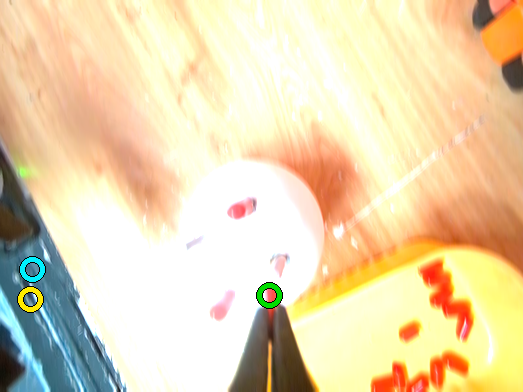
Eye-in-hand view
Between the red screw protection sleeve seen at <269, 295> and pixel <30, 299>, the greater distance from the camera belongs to pixel <30, 299>.
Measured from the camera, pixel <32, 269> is 34 cm away.
